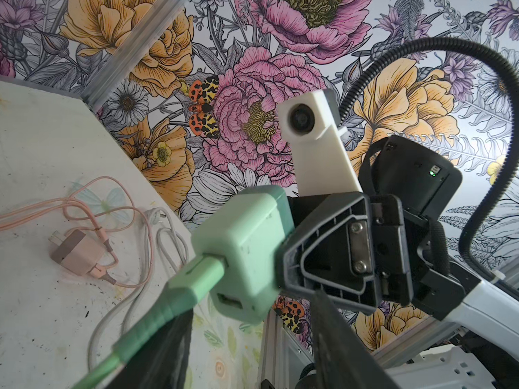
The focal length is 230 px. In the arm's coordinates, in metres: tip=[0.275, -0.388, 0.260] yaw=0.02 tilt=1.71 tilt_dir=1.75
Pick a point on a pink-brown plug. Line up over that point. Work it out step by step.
Pink-brown plug: at (75, 256)
Going straight down, the gripper lands at: (254, 306)
Offset right in the picture ≈ -0.077 m
Offset up in the picture ≈ 0.181 m
Picture right, in the arm's axes = (cos(yaw), sin(yaw)) = (cos(0.02), sin(0.02)) = (1.000, 0.020)
Picture up, in the arm's axes = (-sin(yaw), cos(yaw)) = (-0.020, 1.000)
Move = offset right × picture right + offset up × picture up = -0.077 × (1.000, 0.020) + 0.181 × (-0.020, 1.000) = (-0.081, 0.179) m
Target = tip + move = (0.275, -0.388) + (-0.081, 0.179) = (0.194, -0.209) m
Distance to move = √((-0.081)² + 0.179²) = 0.196 m
Lined up already (within 0.02 m)? 0.196 ≥ 0.02, so no
